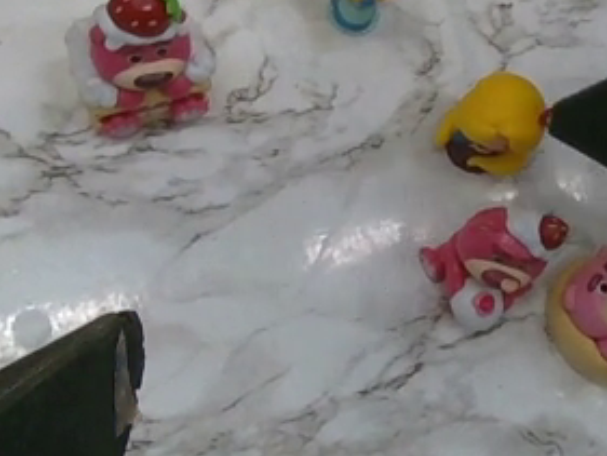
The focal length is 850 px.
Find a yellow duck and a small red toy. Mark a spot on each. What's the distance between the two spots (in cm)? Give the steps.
Yellow duck: at (489, 132), depth ≈ 34.4 cm
Small red toy: at (500, 251), depth ≈ 32.9 cm
Difference in the image plane ≈ 4.8 cm
Depth difference = 34.4 − 32.9 = 1.5 cm
Straight-line distance = √(difference in the image plane² + depth difference²) = √(4.8² + 1.5²) = 5.0 cm
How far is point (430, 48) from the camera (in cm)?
39.9
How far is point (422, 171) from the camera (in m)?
0.383
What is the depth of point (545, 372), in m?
0.377
